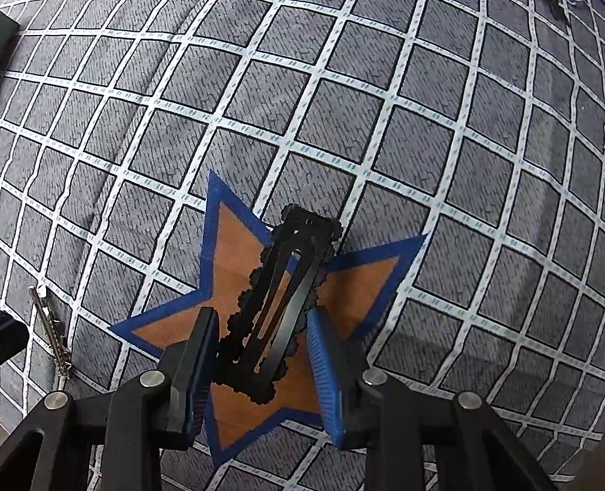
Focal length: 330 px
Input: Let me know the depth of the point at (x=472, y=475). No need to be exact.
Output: 5 cm
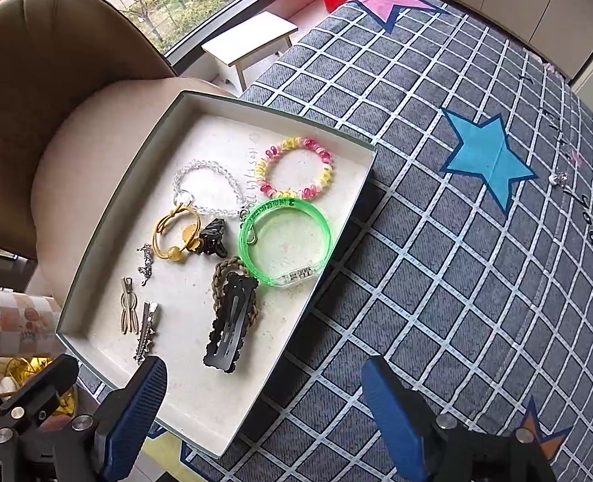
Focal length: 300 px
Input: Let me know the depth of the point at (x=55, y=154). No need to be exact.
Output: 49 cm
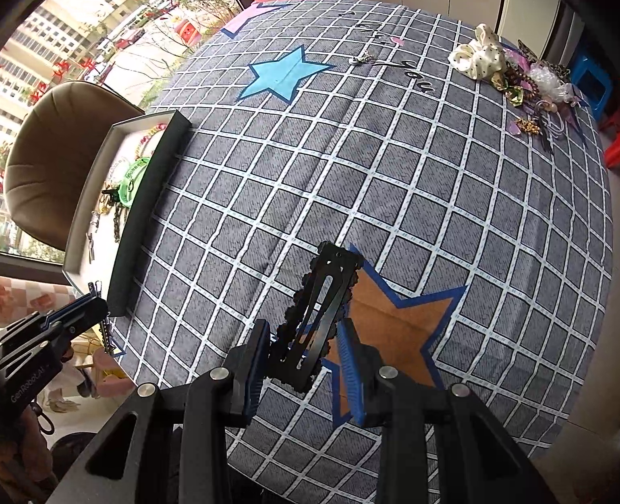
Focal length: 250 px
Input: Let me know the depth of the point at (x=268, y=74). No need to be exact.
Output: 28 cm
